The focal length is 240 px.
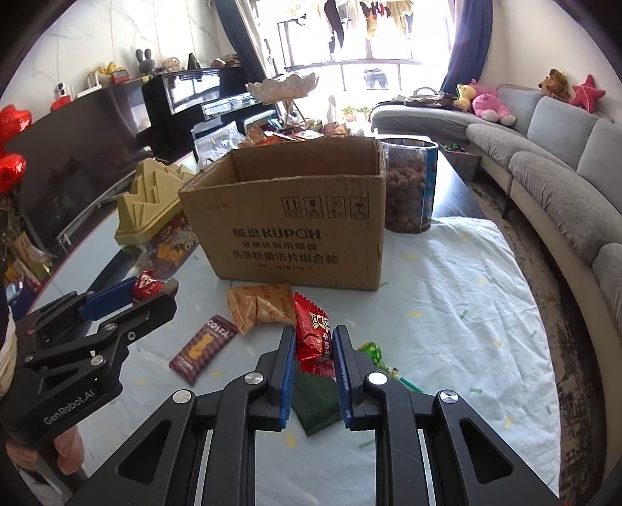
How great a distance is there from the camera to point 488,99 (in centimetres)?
128.3

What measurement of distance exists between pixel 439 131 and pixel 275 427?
6.300ft

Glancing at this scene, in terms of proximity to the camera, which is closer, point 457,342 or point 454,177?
point 457,342

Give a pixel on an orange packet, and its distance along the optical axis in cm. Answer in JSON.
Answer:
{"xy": [260, 305], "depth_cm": 25.4}

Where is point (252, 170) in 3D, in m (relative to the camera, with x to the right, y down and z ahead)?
(-0.099, -0.156, 0.354)

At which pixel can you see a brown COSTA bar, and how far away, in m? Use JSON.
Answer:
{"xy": [204, 350], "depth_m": 0.243}

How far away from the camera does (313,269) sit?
0.917 ft

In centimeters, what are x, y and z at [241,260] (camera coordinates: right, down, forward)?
(-9.3, -1.0, 29.5)

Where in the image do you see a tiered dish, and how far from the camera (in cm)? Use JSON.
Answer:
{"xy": [285, 87], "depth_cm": 44.3}

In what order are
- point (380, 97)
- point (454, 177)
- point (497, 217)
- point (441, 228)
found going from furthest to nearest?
point (380, 97) > point (497, 217) > point (454, 177) > point (441, 228)

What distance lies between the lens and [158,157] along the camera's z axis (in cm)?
142.0

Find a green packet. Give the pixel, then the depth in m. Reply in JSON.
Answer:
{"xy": [315, 401], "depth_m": 0.192}

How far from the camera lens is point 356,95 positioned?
3.18 m

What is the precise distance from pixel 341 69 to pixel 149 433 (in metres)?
4.45

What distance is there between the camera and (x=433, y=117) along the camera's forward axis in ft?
4.36

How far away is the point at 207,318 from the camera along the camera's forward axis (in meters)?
0.29

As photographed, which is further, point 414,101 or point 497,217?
point 414,101

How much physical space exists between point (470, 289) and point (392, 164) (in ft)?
0.67

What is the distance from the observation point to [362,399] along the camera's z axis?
2.65 inches

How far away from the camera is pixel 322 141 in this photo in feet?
0.99

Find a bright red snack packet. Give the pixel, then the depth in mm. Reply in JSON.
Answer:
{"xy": [313, 334], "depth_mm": 109}

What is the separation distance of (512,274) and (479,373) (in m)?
0.18
